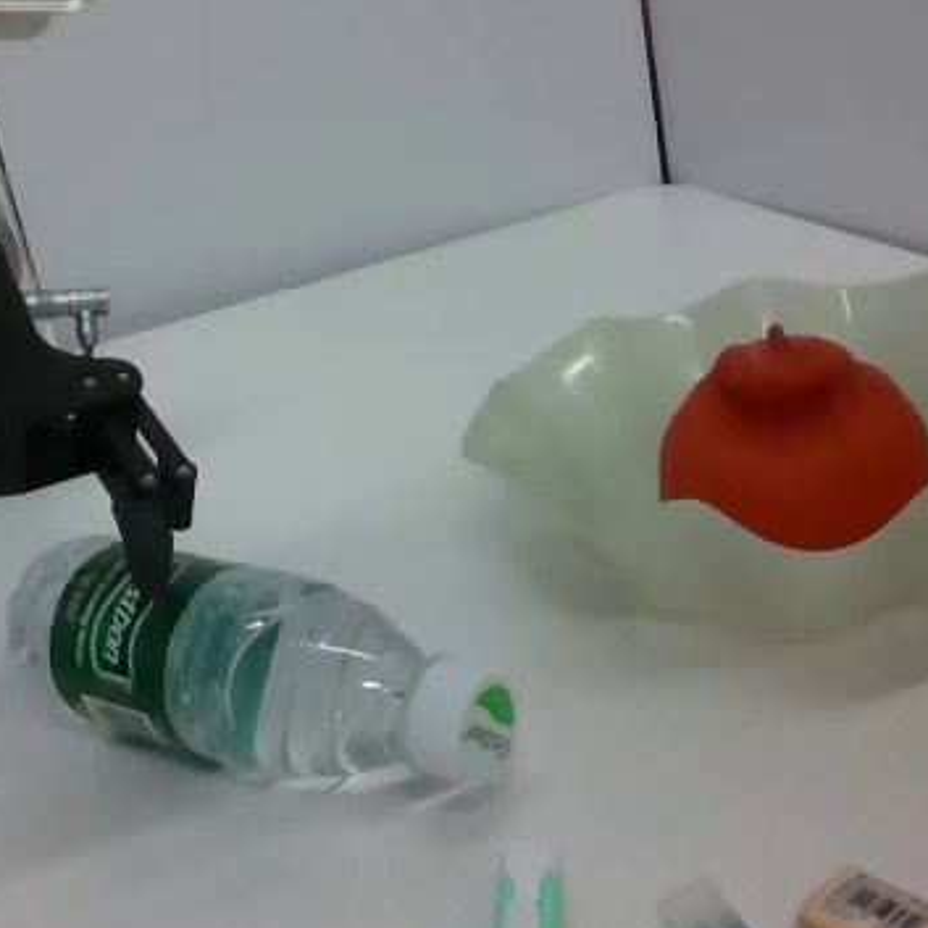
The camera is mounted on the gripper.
the bottle, width
Answer:
about 61 millimeters
What's the depth to the bottle?
Answer:
about 461 millimeters
